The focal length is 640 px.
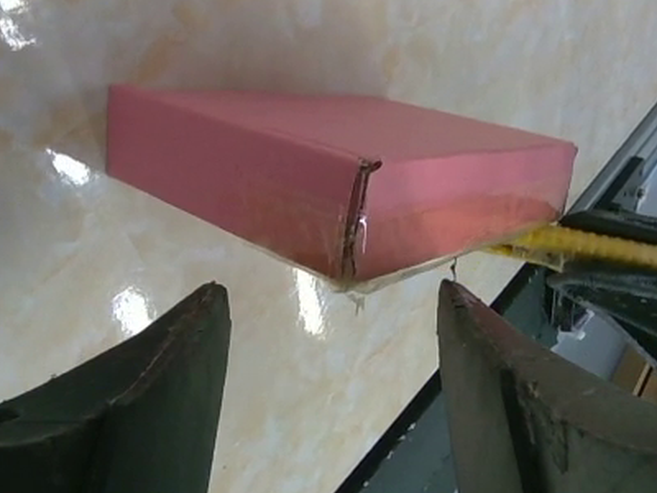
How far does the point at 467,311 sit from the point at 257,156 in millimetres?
53

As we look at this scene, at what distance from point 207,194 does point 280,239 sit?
2.4 centimetres

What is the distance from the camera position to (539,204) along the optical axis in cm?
19.8

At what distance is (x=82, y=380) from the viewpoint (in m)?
0.089

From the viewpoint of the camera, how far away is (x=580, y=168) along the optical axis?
19.52 inches

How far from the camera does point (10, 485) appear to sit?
5.0cm

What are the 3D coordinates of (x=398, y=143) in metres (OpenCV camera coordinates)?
(0.016, -0.023, 0.146)

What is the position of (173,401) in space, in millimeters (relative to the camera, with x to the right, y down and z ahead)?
(-23, 23, 97)

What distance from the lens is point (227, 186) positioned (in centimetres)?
14.2

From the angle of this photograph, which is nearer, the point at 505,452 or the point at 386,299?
the point at 505,452

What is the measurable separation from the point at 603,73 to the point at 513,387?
44.5 cm

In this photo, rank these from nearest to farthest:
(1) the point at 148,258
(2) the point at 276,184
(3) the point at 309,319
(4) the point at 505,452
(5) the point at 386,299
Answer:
(4) the point at 505,452 → (2) the point at 276,184 → (1) the point at 148,258 → (3) the point at 309,319 → (5) the point at 386,299

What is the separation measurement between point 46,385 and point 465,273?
0.320 meters

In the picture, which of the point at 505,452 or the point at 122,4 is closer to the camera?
the point at 505,452

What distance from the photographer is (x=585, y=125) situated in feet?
1.549

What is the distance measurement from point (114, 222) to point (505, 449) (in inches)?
4.98

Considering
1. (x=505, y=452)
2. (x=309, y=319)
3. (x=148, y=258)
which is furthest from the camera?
(x=309, y=319)

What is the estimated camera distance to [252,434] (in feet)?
0.873

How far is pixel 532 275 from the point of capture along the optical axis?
478mm

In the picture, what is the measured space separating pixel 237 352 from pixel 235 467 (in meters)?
0.056

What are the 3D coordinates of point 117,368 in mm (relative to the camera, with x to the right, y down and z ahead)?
(-31, 18, 93)

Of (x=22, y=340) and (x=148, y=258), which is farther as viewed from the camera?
(x=148, y=258)

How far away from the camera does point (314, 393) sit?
29.3 centimetres
